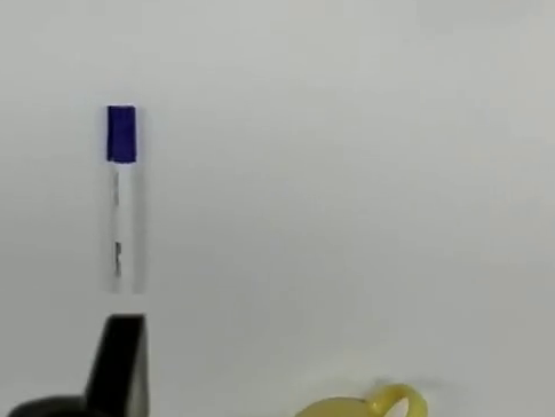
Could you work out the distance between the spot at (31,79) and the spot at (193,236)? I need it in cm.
Approximately 15.4 cm

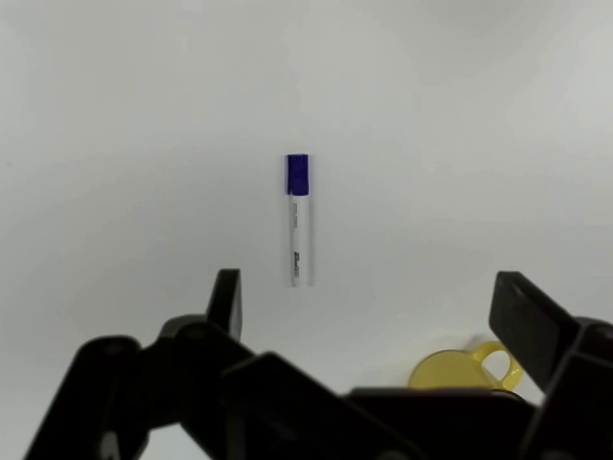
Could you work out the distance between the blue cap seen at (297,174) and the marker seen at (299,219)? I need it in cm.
Approximately 4.2 cm

